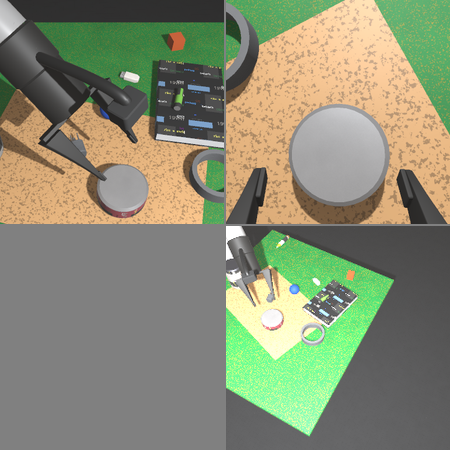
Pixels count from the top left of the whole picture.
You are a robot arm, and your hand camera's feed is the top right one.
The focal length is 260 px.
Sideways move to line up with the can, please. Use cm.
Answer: 1.0 cm right
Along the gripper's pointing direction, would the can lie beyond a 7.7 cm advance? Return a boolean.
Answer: False
